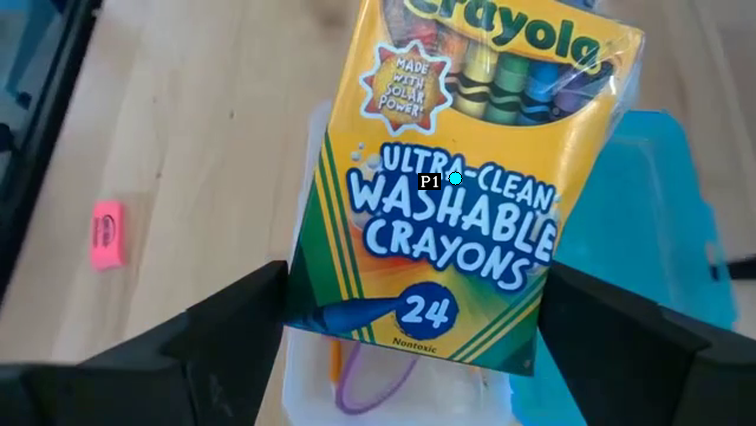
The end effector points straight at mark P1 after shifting one centimetre to the right and three centimetres up.
